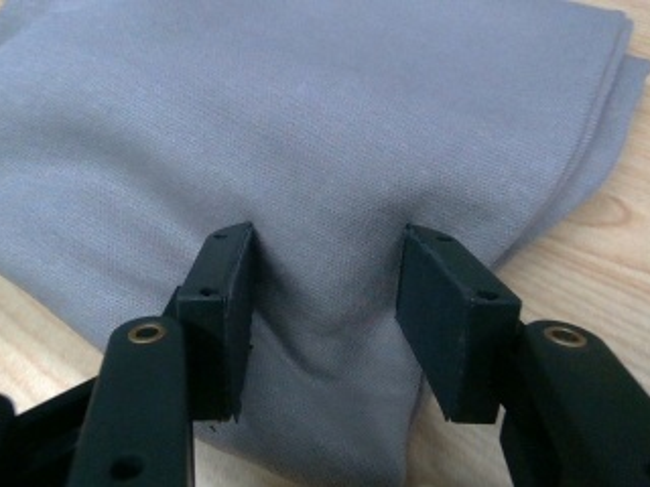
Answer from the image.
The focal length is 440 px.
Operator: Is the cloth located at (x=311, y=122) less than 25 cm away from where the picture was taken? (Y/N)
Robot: Y
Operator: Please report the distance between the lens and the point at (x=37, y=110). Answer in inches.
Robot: I'd estimate 4.4 in.
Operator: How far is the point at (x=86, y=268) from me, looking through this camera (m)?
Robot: Maybe 0.096 m.
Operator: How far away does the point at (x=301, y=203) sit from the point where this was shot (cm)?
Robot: Roughly 9.7 cm.
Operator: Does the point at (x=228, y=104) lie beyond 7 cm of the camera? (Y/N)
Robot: Y
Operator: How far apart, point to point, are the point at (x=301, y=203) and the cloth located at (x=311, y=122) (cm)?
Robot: About 2.9 cm.
